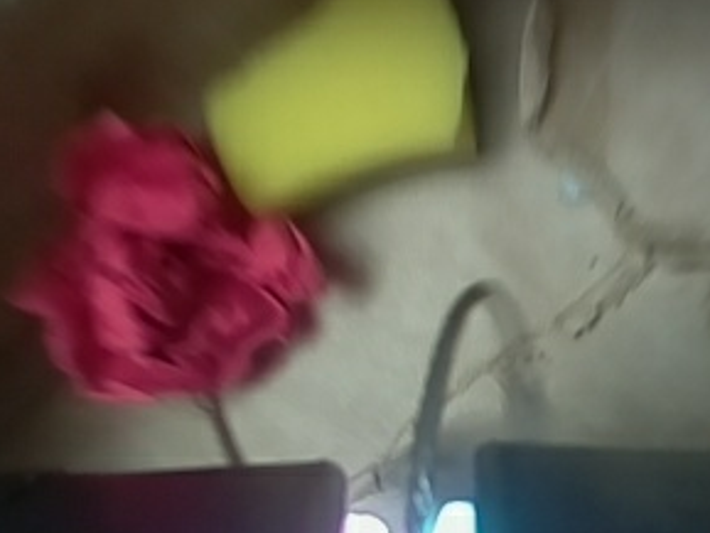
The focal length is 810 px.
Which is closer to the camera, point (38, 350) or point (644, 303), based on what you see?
point (644, 303)

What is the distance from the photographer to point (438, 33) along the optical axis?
0.154m

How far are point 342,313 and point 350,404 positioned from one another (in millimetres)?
20

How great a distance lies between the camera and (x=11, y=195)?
0.172 m

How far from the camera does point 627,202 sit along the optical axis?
170 mm

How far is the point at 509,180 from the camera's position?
17.7 cm

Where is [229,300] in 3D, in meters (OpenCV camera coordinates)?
(-0.026, 0.007, 0.166)

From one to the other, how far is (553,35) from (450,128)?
0.118ft

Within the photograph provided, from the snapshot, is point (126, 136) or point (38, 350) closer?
point (126, 136)

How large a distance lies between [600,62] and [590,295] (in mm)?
50

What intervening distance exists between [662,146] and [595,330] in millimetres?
41

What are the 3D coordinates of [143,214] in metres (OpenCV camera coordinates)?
(-0.037, -0.009, 0.142)

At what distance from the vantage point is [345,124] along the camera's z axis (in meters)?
0.158

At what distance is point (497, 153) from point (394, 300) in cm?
4.0

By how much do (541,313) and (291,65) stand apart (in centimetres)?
7.4

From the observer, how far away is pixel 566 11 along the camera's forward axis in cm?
17.0

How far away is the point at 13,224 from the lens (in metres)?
0.177

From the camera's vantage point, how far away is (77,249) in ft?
0.538

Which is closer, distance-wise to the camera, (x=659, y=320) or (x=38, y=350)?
(x=659, y=320)

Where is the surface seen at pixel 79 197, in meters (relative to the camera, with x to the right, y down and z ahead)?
(-0.052, -0.013, 0.154)

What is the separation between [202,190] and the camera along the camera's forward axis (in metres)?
0.143
